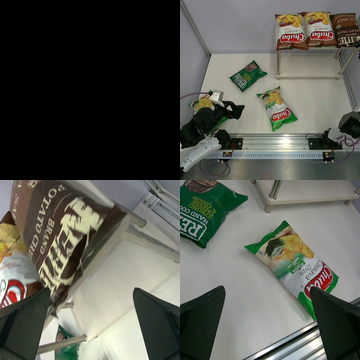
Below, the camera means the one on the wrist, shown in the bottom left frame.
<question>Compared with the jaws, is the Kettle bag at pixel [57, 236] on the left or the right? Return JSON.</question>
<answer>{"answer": "left"}</answer>
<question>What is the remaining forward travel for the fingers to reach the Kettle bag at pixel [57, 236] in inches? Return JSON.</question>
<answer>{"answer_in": 2.6}</answer>
